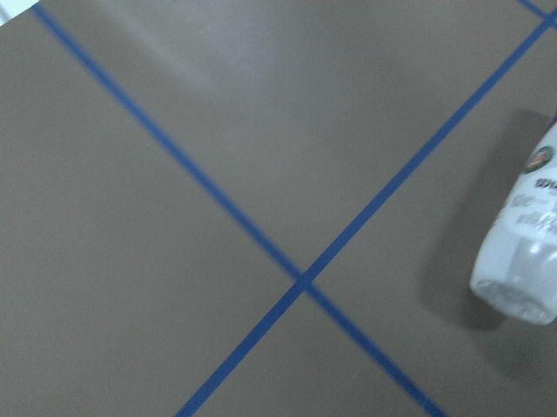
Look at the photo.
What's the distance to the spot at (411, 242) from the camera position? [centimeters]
37
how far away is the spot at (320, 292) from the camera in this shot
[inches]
14
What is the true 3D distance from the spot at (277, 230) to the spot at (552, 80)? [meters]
0.34
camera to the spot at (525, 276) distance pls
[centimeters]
29
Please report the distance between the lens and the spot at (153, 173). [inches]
15
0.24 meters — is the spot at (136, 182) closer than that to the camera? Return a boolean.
false
